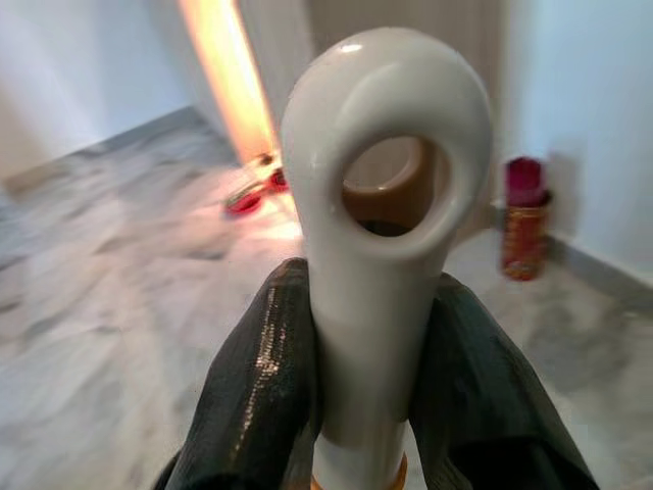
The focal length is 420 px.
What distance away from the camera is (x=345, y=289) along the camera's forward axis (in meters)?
0.061

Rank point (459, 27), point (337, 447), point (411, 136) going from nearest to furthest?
point (411, 136) → point (337, 447) → point (459, 27)

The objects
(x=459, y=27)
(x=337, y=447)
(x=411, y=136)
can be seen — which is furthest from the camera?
(x=459, y=27)

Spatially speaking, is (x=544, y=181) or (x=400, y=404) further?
(x=544, y=181)

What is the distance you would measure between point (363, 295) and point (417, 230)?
1.2cm

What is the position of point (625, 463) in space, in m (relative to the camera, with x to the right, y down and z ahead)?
(0.558, 0.416, 0.791)

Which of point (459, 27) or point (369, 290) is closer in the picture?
point (369, 290)

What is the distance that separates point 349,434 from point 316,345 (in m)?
0.023

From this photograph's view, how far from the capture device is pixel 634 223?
0.862m

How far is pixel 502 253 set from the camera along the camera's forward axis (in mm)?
1058

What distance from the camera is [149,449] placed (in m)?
0.914

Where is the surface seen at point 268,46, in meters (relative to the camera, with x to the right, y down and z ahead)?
(-0.142, -0.445, 0.925)

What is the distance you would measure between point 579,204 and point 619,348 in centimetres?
32.5

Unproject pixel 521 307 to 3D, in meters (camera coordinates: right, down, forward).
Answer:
(0.456, 0.151, 0.996)

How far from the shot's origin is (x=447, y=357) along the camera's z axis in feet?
0.223

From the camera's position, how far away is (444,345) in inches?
2.73

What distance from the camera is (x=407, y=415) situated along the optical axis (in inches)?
3.20

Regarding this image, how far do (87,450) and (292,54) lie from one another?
988 millimetres

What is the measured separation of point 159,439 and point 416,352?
1.036 metres

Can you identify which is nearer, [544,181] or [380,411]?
[380,411]

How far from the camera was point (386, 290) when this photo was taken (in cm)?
6.1

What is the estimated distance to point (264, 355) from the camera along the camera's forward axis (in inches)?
2.41

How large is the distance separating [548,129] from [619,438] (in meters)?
0.657
